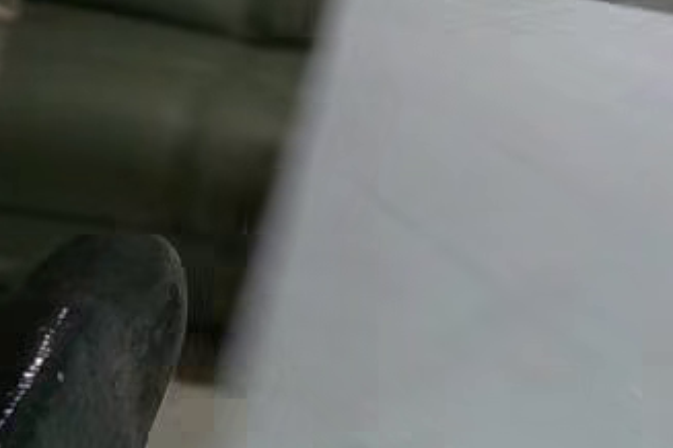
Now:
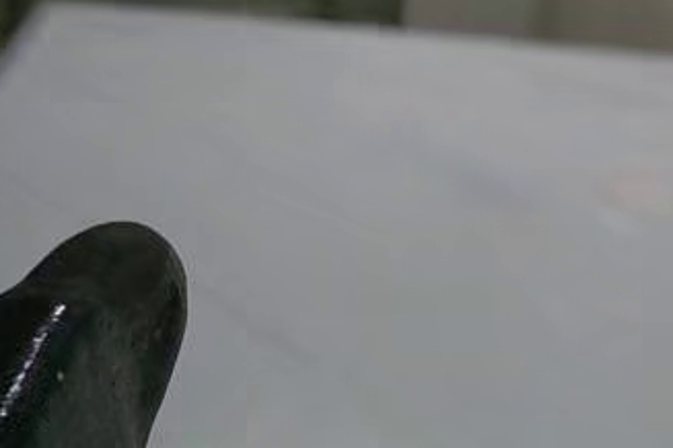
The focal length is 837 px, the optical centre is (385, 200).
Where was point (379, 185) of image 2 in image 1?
[630, 131]
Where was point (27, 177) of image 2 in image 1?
[371, 88]
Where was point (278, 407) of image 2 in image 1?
[582, 257]
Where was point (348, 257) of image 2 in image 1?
[614, 176]
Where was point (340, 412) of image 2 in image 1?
[624, 267]
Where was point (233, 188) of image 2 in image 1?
[519, 116]
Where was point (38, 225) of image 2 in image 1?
[389, 121]
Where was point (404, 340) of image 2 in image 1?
[663, 234]
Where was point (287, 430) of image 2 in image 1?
[589, 271]
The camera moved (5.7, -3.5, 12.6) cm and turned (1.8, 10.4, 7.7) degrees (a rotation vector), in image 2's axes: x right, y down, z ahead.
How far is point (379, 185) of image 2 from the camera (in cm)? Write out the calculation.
In image 1: (630, 131)
Lens distortion: small
Without the rotation = (630, 131) rotated by (-1.8, -10.4, -7.7) degrees = (463, 138)
Shift in x = 463 - 379 = 84 px
Pixels from centre = 463 - 385 = 78 px
Depth = (focal length × move right - pixels from centre × move ahead) / shift = (837 × 5.7 - 78 × 12.6) / 84 = (4770.9 - 982.8) / 84 = 3788.1 / 84 = 45.1 cm
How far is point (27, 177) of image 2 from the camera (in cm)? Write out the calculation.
In image 1: (371, 88)
Lens distortion: small
Without the rotation = (371, 88) rotated by (-1.8, -10.4, -7.7) degrees = (204, 126)
Shift in x = 204 - 27 = 177 px
Pixels from centre = 204 - 385 = -181 px
Depth = (focal length × move right - pixels from centre × move ahead) / shift = (837 × 5.7 - (-181) × 12.6) / 177 = (4770.9 - (-2280.6)) / 177 = 7051.5 / 177 = 39.8 cm
